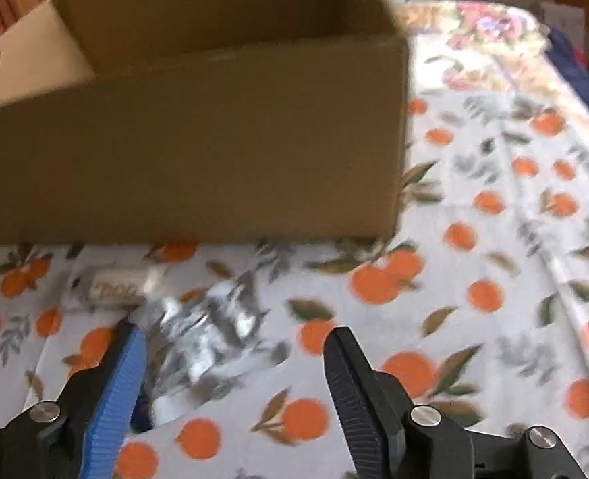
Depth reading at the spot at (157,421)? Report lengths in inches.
approximately 7 inches

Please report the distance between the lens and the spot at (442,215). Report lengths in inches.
approximately 10 inches

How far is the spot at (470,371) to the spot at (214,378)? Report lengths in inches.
approximately 5 inches

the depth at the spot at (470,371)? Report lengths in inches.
approximately 7 inches

